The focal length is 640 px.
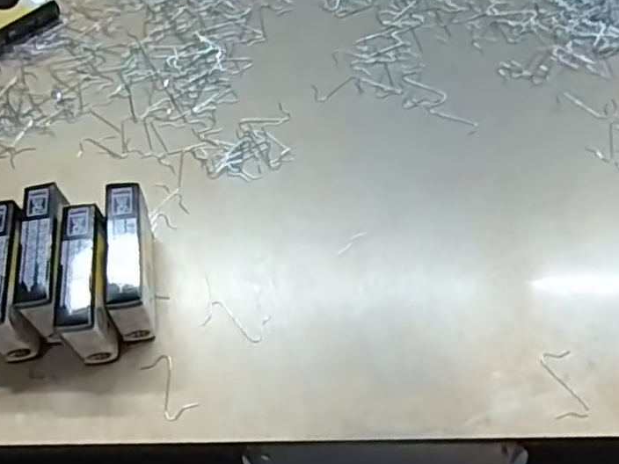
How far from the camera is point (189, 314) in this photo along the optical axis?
37.0 centimetres

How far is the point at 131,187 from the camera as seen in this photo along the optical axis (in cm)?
34.8

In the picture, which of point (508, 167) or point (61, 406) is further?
point (508, 167)

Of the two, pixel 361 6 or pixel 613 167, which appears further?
pixel 361 6

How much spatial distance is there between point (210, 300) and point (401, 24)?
0.861 feet

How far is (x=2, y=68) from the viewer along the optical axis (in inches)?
18.23

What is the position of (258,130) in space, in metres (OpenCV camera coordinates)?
(-0.036, -0.070, 0.437)

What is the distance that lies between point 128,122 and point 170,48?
0.07m

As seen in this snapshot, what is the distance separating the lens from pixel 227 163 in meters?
0.42

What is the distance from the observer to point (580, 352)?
0.36 m

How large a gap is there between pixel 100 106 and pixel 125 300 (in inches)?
7.34

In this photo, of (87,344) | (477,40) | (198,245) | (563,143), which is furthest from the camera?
(477,40)

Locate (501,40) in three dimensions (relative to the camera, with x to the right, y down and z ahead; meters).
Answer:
(0.142, -0.142, 0.479)

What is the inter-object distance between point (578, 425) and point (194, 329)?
0.21m

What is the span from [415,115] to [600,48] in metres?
0.15

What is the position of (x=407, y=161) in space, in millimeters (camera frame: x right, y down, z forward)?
(64, -47, 426)

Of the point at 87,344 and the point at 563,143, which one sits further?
the point at 563,143

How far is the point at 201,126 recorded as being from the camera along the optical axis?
0.44 meters

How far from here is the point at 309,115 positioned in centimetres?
44.5

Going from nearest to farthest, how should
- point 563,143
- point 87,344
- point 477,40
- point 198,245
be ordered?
point 87,344 < point 198,245 < point 563,143 < point 477,40

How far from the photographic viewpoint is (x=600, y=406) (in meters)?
0.35

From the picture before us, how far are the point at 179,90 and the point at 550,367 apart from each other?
30.1 centimetres

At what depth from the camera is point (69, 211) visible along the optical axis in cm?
34.0
